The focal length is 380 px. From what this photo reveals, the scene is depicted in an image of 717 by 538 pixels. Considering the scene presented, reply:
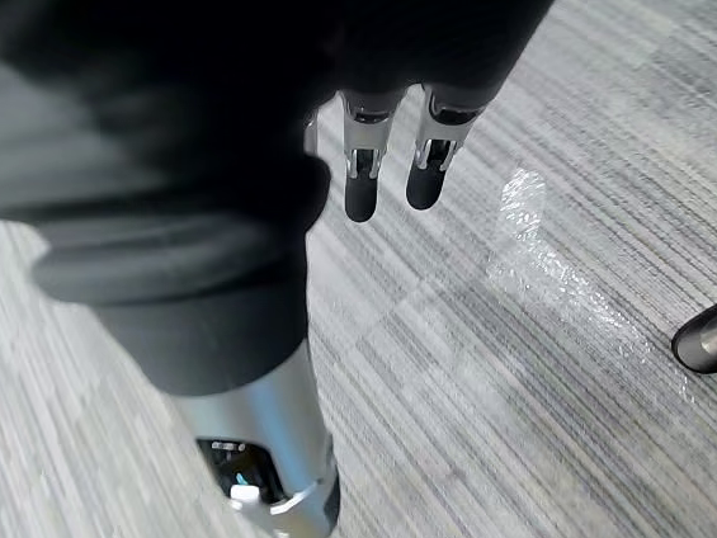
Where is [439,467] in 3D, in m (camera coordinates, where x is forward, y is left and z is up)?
(0.549, -0.114, -0.282)

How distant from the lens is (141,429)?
3.104 feet

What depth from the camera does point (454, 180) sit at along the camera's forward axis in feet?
1.90

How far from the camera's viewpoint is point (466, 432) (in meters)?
0.54

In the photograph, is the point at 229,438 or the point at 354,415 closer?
the point at 229,438

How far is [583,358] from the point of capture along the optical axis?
1.602 feet

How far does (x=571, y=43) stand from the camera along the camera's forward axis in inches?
21.36

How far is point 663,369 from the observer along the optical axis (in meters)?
0.45

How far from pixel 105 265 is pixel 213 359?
0.069 ft

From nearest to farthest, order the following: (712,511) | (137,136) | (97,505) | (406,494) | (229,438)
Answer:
(137,136) < (229,438) < (712,511) < (406,494) < (97,505)

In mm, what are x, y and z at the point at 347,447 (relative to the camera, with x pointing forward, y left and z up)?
(623, 19, -292)

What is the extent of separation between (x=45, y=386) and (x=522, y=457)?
5.038 feet

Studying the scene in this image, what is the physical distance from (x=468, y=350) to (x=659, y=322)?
0.704 ft

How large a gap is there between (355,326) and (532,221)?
30.1cm

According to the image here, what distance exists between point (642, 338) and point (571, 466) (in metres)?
0.18

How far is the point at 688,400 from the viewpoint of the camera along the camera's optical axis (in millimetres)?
439

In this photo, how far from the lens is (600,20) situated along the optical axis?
1.728ft

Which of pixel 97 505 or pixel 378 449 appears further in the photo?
pixel 97 505

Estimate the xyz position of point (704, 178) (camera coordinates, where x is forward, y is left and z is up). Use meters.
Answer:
(0.456, -0.390, 0.102)

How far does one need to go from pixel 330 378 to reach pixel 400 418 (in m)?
0.14

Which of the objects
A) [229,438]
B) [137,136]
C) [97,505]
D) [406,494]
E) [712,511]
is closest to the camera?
[137,136]

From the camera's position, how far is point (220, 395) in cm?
6.3

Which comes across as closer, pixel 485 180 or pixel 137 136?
pixel 137 136
